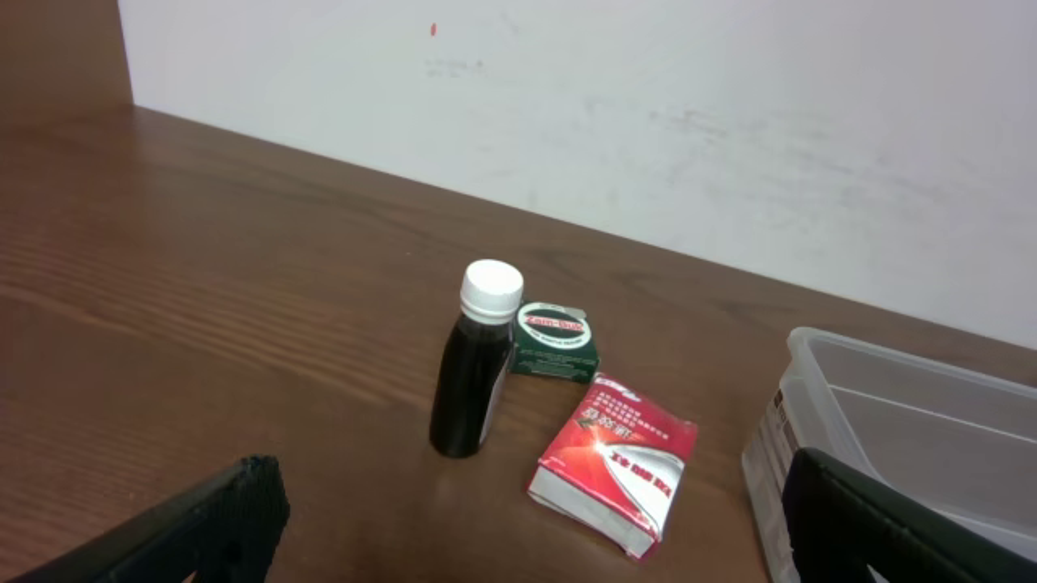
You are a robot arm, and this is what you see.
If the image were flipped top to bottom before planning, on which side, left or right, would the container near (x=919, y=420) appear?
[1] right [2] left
1
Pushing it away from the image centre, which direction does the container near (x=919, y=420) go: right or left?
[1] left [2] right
2
